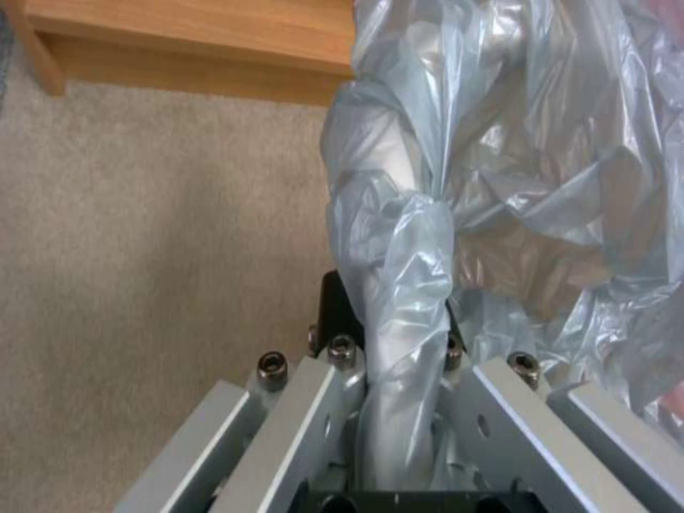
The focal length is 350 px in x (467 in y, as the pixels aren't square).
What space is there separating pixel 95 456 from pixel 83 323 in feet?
0.261

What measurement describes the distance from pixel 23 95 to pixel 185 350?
9.14 inches

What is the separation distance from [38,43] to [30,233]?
0.117m

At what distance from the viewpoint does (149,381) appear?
0.286m

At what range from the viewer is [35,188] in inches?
11.69

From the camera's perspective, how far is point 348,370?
9.7 centimetres

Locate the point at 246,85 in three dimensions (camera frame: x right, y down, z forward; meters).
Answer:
(-0.100, -0.134, 0.363)

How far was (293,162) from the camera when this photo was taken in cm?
38.0

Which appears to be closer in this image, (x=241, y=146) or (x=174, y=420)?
(x=174, y=420)

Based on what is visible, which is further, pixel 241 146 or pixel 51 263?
pixel 241 146

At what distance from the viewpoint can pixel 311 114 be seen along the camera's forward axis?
40.2 centimetres

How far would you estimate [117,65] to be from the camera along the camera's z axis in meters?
0.320

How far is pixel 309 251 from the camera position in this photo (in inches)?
14.25

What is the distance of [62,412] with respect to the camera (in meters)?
0.263

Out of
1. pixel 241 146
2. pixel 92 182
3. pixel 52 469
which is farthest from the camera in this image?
pixel 241 146

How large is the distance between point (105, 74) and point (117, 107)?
2.4cm

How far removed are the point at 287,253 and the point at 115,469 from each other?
193mm

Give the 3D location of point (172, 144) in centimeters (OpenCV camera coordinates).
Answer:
(-16.8, -8.3, 34.1)

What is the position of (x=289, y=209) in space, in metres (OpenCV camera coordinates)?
(-0.055, -0.037, 0.365)

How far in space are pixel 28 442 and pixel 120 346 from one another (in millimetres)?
73

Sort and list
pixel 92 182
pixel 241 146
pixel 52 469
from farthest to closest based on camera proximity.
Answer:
1. pixel 241 146
2. pixel 92 182
3. pixel 52 469

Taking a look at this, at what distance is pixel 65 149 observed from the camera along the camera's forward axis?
1.023ft

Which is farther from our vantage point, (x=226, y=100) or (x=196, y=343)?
(x=226, y=100)
